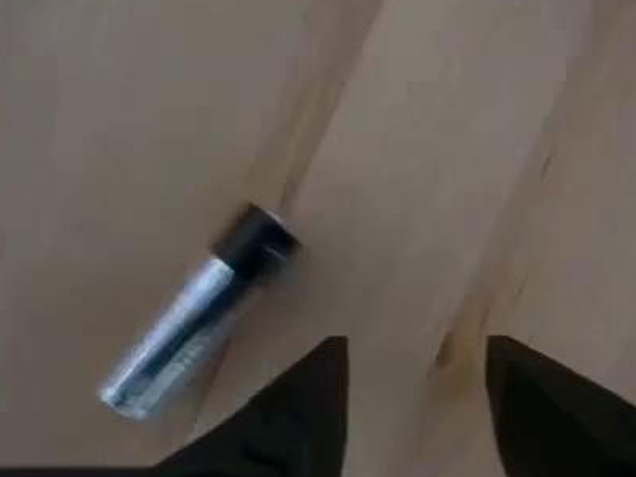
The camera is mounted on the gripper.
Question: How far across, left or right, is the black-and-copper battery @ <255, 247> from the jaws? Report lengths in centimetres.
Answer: left 3.4

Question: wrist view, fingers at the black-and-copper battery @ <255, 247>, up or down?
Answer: up

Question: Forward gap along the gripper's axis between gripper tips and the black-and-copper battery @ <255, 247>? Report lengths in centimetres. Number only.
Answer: 0.9

